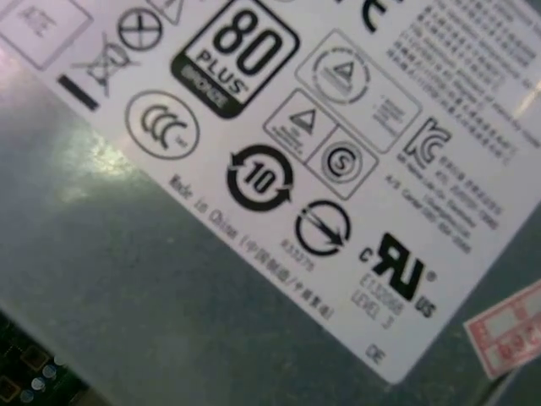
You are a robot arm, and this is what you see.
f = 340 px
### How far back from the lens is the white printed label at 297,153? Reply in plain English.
About 3.5 cm.

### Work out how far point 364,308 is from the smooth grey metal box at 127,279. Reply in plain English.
2.4 cm or so.

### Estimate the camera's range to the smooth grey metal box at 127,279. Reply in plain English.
The smooth grey metal box at 127,279 sits about 3.3 cm away.

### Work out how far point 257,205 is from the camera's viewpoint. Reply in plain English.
Maybe 3.4 cm.

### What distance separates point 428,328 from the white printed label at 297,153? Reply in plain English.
That's roughly 2.3 cm.

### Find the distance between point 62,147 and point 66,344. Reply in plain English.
~1.9 cm

